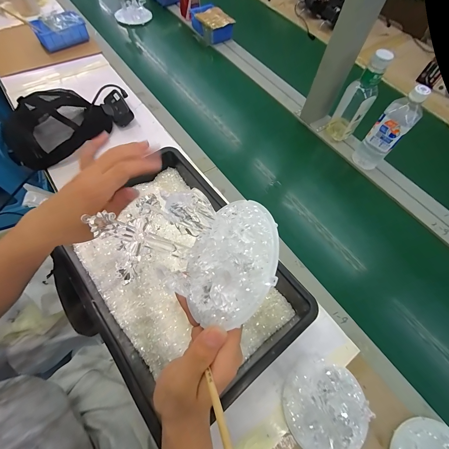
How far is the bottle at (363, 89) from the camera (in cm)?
59.2
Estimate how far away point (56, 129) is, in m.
0.518
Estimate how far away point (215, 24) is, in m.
0.816
